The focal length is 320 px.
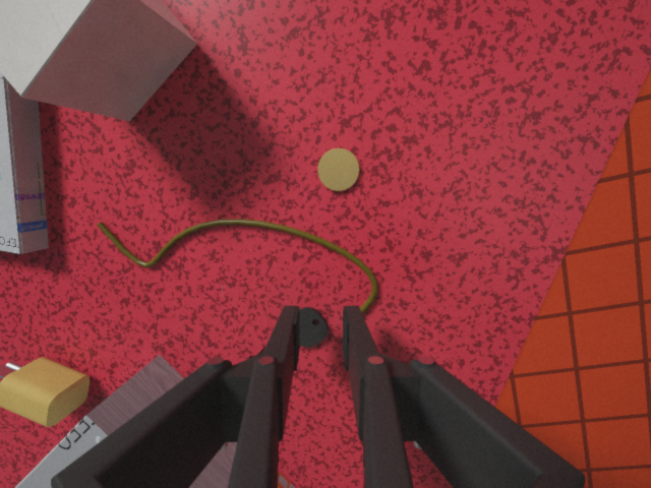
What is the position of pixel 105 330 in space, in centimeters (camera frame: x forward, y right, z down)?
(19.6, -13.4, 5.3)

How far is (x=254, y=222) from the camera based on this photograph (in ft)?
0.54

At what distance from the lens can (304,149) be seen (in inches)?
6.13

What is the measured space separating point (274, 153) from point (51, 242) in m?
0.15

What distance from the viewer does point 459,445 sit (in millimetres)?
80

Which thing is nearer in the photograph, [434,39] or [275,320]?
[434,39]

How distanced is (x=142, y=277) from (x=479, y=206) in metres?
0.18

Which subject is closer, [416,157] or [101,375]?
[416,157]

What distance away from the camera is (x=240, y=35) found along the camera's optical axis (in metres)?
0.15

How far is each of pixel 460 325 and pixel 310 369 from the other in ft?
0.28

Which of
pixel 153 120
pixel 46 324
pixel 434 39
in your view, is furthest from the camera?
pixel 46 324

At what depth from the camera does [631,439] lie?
0.16m

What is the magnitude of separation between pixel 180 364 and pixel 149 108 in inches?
5.68

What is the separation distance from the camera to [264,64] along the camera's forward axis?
15.0cm

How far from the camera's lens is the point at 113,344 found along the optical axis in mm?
197

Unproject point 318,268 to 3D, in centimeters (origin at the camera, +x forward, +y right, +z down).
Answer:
(16.7, -0.3, 1.3)

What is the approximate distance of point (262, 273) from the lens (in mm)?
173
